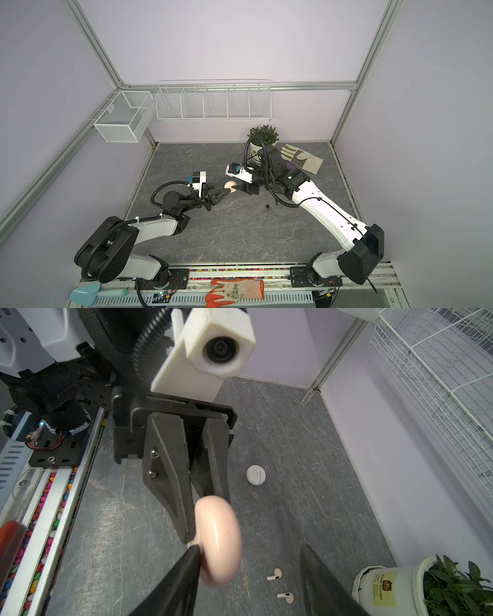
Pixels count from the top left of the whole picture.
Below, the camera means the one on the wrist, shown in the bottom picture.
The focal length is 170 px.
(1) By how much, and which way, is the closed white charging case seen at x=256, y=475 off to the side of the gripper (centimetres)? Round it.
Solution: 2 cm to the right
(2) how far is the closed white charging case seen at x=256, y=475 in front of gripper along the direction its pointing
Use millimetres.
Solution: about 301 mm
